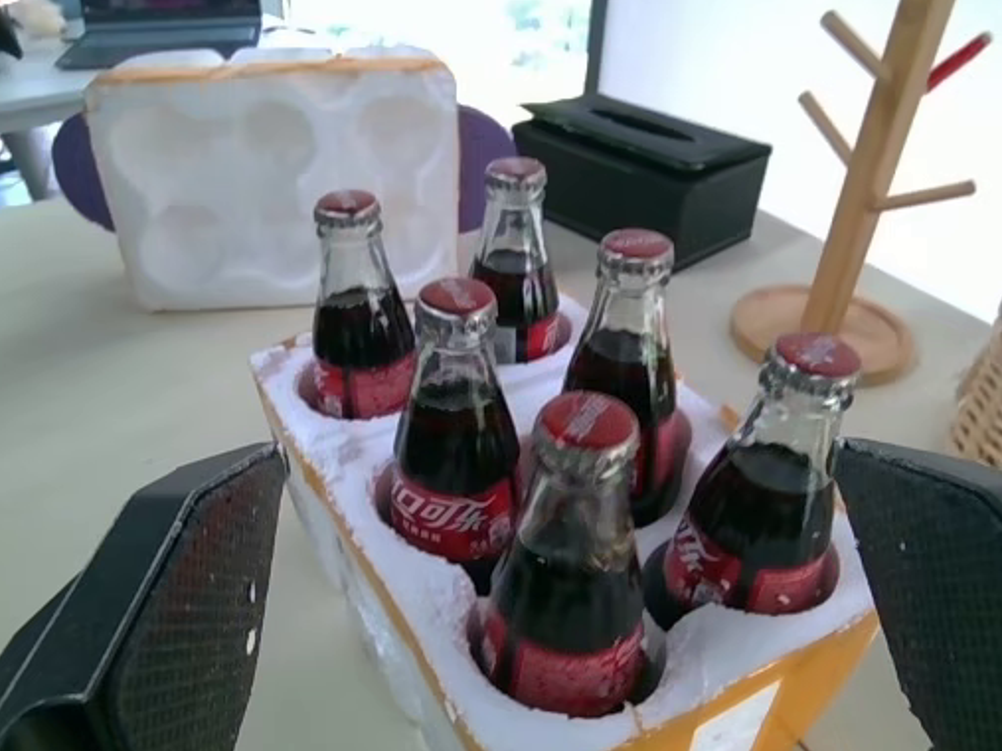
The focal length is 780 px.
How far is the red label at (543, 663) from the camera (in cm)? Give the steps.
Actual size ≈ 4.7 cm
Edge pixels: (483, 658), (637, 672)
Size in pixels = √((637 - 483)² + (672 - 658)²) = 155 px
Distance from the camera = focal length · actual size / size in pixels = 780 · 4.7 / 155 = 23.7 cm
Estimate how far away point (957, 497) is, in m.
0.08
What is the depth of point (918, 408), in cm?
50.0
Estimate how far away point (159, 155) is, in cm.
53.1
